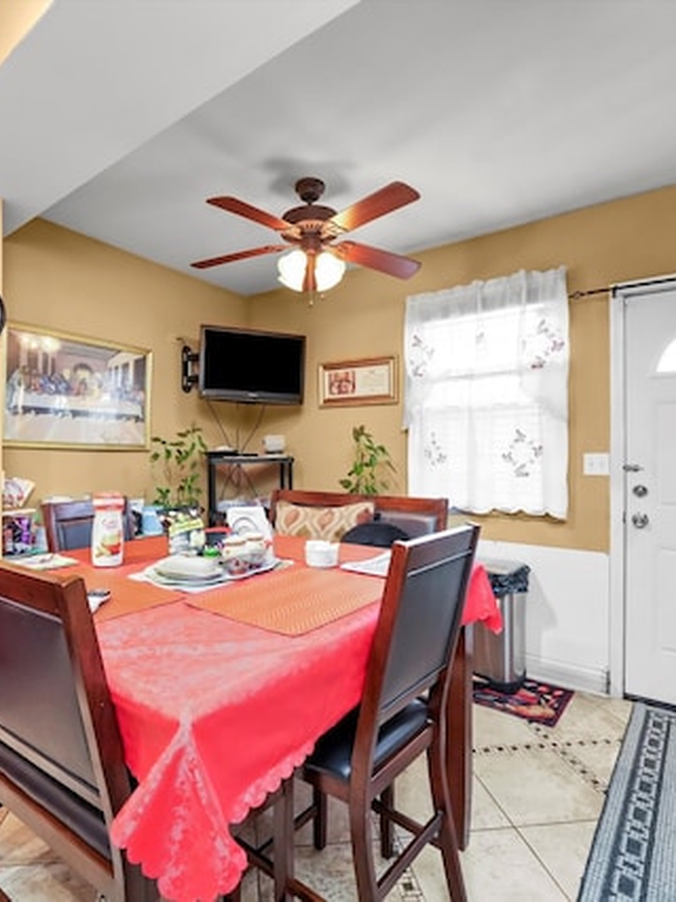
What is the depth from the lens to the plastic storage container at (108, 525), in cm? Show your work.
Edges: (110, 492), (106, 567)
Physical span parallel to the image plane: about 23.5 cm
Span in the image = sqrt((110 - 106)^2 + (567 - 492)^2) = 75 px
Focal length: about 540 px
Distance from the camera = focal length * physical span / span in the image = 540 * 23.5 / 75 = 169.2 cm
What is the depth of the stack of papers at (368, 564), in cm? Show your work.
Edges: (340, 568), (390, 553)
Physical span parallel to the image plane: about 17.1 cm
Span in the image = sqrt((390 - 340)^2 + (568 - 553)^2) = 52 px
Distance from the camera = focal length * physical span / span in the image = 540 * 17.1 / 52 = 177.6 cm
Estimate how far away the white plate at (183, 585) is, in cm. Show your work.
Edges: (140, 572), (227, 582)
Physical span parallel to the image plane: about 24.4 cm
Span in the image = sqrt((227 - 140)^2 + (582 - 572)^2) = 88 px
Distance from the camera = focal length * physical span / span in the image = 540 * 24.4 / 88 = 149.7 cm
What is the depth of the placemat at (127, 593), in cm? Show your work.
Edges: (94, 615), (181, 593)
Physical span parallel to the image plane: about 23.2 cm
Span in the image = sqrt((181 - 94)^2 + (615 - 593)^2) = 90 px
Distance from the camera = focal length * physical span / span in the image = 540 * 23.2 / 90 = 139.2 cm
